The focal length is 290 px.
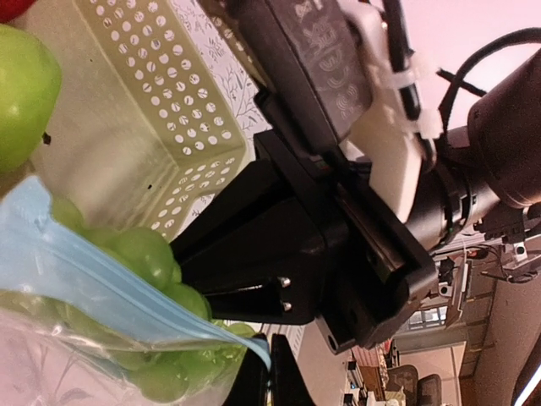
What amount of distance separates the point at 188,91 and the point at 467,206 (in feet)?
0.749

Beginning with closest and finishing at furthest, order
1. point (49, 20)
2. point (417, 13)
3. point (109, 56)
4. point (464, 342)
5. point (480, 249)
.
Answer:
point (49, 20) → point (109, 56) → point (417, 13) → point (480, 249) → point (464, 342)

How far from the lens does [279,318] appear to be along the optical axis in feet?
0.395

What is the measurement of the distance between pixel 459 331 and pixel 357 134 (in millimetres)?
4574

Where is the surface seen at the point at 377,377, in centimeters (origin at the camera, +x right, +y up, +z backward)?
(52.5, -85.6, -113.5)

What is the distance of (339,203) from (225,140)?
183 millimetres

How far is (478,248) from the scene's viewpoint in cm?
65.1

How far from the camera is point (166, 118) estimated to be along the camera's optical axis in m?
0.257

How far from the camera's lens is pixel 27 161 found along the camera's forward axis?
5.69 inches

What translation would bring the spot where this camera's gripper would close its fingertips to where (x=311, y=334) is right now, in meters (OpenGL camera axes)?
(0.086, -0.217, -0.432)

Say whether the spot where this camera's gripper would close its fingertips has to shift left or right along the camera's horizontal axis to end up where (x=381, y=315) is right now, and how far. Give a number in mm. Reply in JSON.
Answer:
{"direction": "right", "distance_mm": 38}

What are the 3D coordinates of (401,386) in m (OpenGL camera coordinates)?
(0.825, -1.159, -1.400)

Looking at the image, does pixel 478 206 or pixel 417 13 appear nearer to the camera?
pixel 478 206

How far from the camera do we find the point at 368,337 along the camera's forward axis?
0.094 m

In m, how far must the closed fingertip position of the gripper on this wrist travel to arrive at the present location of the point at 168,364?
0.046

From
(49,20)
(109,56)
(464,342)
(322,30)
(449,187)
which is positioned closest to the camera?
(322,30)

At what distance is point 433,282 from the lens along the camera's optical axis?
0.076 metres

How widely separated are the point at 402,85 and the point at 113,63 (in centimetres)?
26.0

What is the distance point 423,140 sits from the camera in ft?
0.235

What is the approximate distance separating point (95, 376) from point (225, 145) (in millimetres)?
225

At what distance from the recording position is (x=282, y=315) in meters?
0.119

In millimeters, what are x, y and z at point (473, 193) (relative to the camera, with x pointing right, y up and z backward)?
(98, 3, -114)

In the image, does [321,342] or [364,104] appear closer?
[364,104]

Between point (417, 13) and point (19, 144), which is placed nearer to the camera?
point (19, 144)

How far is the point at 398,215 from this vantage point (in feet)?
0.307

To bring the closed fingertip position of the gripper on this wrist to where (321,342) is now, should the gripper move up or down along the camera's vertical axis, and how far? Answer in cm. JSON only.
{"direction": "down", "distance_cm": 26.2}

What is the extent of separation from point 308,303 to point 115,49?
0.259 metres
